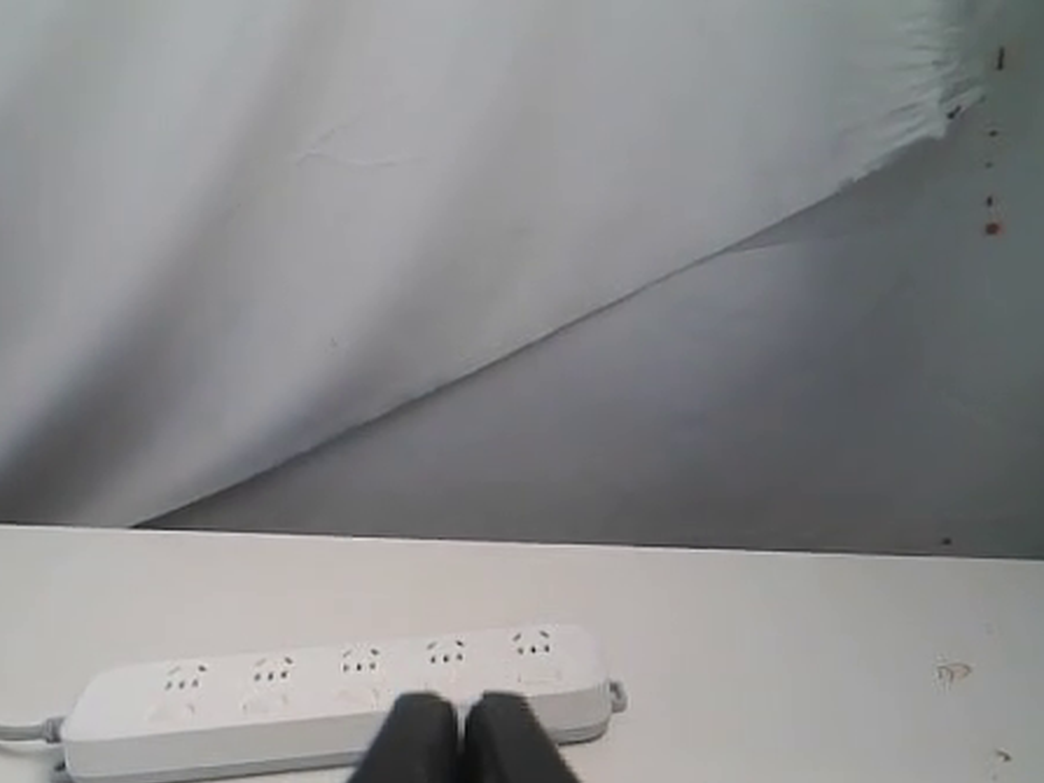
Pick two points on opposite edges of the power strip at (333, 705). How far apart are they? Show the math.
Real size ≈ 24.6 cm
Edge pixels: (62, 733), (611, 678)
Size in pixels = sqrt((611 - 62)^2 + (733 - 678)^2) = 552 px
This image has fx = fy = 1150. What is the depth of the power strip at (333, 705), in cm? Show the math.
Distance = focal length * real size / size in pixels = 1150 * 24.6 / 552 = 51.2 cm
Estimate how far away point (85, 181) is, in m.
0.962
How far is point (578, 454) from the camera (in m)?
0.963
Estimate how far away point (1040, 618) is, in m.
0.584
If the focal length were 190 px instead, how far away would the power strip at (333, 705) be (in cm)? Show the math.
Distance = focal length * real size / size in pixels = 190 * 24.6 / 552 = 8.5 cm
